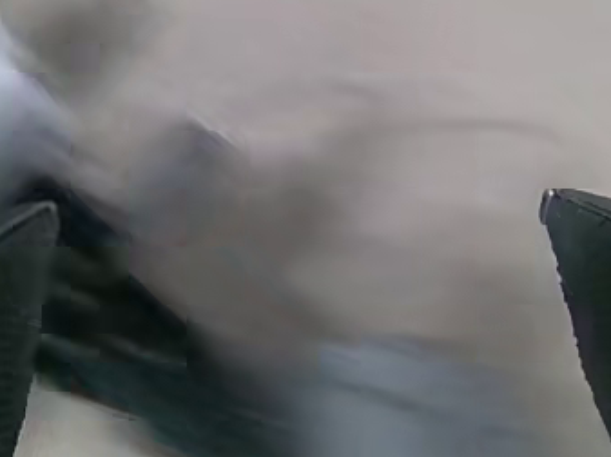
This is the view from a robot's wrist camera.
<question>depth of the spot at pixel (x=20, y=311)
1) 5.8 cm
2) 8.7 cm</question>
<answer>2</answer>
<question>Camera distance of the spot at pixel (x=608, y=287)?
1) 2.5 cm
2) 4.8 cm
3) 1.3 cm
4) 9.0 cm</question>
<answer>4</answer>
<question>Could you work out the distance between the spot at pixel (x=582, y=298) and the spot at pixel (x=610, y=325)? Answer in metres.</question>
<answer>0.008 m.</answer>
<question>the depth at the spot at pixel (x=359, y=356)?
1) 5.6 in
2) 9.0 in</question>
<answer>2</answer>
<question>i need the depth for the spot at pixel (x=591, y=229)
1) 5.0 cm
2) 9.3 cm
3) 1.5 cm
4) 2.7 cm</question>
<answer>2</answer>
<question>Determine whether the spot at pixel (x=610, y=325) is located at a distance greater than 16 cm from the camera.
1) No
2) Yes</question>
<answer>1</answer>
